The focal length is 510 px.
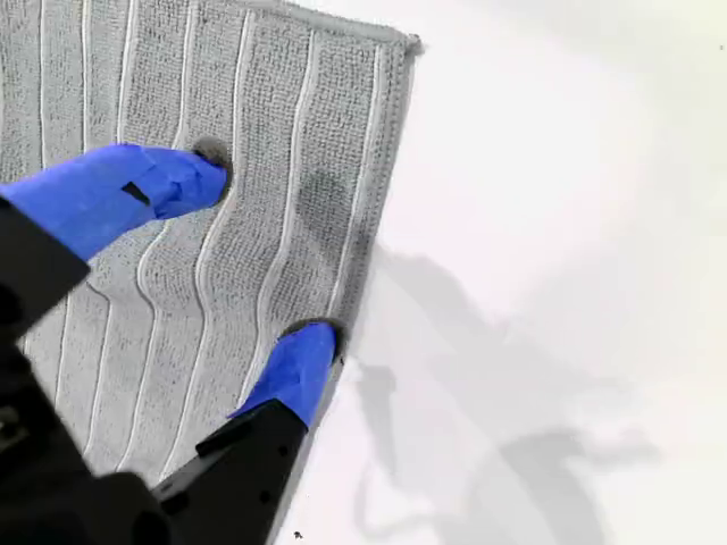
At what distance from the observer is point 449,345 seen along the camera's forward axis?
164 millimetres

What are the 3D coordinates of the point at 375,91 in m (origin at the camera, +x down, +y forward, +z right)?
(-0.051, 0.146, 0.002)

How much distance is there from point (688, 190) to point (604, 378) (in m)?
0.06

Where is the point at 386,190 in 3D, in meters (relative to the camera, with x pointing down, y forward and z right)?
(-0.025, 0.156, 0.006)

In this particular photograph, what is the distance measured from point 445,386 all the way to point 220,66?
0.12m

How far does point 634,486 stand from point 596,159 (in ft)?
0.33

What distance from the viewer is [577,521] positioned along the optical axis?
0.550 ft

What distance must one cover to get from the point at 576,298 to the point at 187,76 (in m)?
0.14

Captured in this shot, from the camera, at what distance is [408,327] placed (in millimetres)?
168

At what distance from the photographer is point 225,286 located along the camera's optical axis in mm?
173

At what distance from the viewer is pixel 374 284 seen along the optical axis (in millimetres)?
168

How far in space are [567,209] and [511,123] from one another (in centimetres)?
2.8

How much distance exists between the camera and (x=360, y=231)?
0.531 ft

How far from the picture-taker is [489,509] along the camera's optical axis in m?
0.18

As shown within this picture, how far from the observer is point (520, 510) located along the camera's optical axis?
17.4cm

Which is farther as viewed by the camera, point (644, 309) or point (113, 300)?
point (113, 300)

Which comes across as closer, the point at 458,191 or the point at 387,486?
the point at 458,191

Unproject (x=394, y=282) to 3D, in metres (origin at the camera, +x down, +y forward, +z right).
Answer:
(0.003, 0.165, 0.009)

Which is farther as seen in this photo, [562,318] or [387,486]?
[387,486]

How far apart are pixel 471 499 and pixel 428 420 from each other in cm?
3.2

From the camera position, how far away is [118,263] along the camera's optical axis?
0.19 meters
